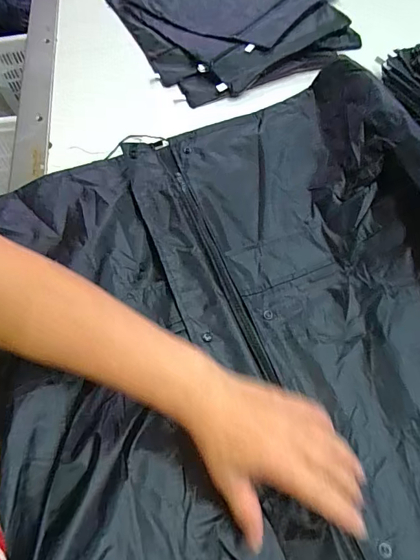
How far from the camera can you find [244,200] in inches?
20.14

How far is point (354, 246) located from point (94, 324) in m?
0.308

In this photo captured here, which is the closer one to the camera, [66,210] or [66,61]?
[66,210]

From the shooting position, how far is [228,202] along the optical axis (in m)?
0.511

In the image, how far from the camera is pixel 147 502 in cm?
36.3

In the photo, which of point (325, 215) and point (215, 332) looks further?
point (325, 215)

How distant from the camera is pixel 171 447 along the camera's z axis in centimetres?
38.2

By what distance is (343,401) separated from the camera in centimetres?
41.9

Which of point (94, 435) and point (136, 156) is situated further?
point (136, 156)

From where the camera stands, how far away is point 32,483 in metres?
0.338

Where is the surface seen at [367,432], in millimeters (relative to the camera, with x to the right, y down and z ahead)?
(149, 143, 407)

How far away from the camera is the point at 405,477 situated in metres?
0.389

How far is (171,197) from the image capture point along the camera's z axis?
50.2 centimetres

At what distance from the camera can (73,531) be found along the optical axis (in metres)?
0.347

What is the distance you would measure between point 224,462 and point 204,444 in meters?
0.020

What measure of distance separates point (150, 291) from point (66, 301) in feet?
0.502

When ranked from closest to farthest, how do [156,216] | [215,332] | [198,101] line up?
[215,332] < [156,216] < [198,101]

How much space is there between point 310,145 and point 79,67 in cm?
40.1

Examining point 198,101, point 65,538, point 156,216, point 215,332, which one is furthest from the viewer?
point 198,101

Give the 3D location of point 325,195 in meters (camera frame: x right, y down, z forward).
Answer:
(0.146, -0.109, 0.508)

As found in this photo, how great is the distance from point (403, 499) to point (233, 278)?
256 mm

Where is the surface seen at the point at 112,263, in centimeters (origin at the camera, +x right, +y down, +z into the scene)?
(-10.8, -2.0, 45.6)

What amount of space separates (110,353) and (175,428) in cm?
11.8
